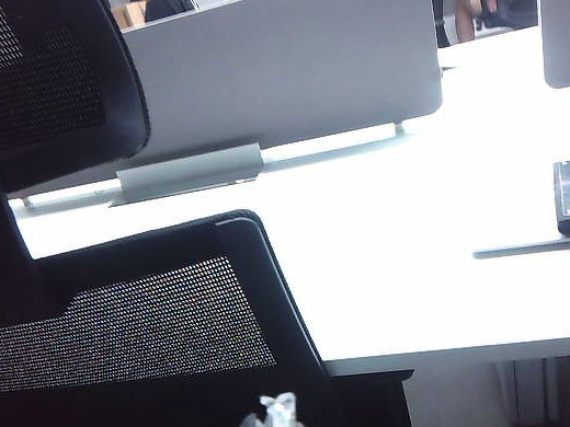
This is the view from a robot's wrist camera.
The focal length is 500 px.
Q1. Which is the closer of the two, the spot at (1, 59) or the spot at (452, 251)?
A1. the spot at (1, 59)

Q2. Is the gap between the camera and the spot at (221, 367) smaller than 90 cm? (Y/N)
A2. Y

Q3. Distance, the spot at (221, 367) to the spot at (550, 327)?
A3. 33.9 cm

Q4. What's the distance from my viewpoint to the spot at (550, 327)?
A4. 50.1 cm

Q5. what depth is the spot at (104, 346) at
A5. 47.9 cm

